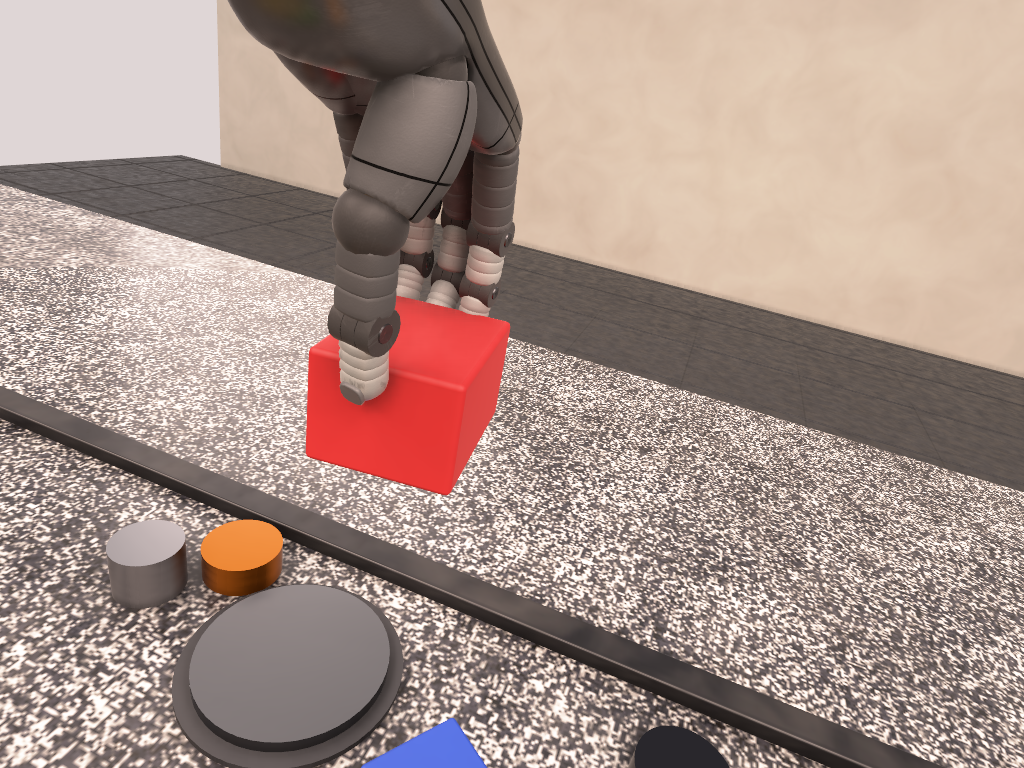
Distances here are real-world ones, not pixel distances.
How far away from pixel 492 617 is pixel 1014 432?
3.975 meters

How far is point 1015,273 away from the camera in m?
4.112

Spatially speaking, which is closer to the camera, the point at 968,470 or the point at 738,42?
the point at 968,470

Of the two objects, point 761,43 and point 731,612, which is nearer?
point 731,612

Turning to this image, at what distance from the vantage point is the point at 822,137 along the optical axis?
420.4 centimetres

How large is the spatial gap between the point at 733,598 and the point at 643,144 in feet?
14.974

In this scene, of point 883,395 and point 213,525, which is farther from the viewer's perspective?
point 883,395

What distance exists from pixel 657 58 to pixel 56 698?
4.840 meters

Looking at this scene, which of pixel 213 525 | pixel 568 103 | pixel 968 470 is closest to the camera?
pixel 213 525

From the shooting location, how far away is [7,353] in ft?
2.129

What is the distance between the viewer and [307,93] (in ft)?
17.508

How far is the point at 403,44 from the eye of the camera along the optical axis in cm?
13.7

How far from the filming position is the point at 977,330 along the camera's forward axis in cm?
429.8

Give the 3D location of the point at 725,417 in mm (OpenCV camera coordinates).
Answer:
(270, 42, 809)

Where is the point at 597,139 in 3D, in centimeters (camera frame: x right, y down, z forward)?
(62.6, -179.1, 468.6)

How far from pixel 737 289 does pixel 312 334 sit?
14.451 feet

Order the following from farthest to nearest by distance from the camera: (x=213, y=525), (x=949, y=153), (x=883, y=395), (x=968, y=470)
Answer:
(x=949, y=153) → (x=883, y=395) → (x=968, y=470) → (x=213, y=525)

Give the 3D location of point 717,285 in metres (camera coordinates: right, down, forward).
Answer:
(1.532, -0.734, 4.768)

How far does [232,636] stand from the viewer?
38.4 centimetres

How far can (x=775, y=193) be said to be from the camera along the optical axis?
14.489 feet

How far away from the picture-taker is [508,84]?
17.6cm

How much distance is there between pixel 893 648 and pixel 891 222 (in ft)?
14.917

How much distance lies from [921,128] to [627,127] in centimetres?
184.7
